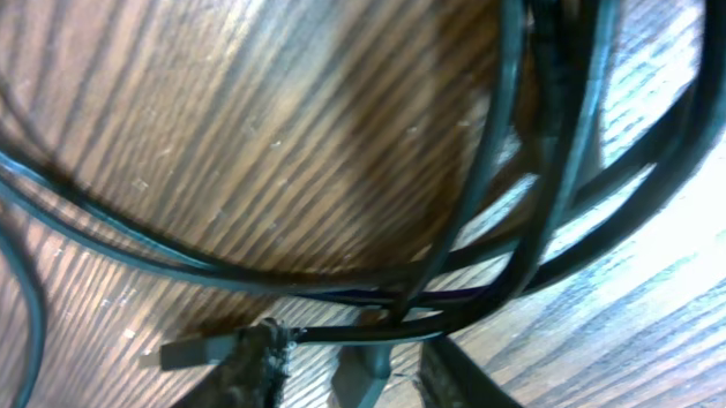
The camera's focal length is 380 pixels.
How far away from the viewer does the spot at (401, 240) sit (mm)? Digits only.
92
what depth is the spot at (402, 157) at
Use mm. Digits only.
81
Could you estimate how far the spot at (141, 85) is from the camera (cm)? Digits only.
8.1
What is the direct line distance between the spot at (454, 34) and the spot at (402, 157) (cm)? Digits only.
2.6
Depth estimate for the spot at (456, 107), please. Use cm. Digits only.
7.5
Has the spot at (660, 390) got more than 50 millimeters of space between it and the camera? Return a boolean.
True
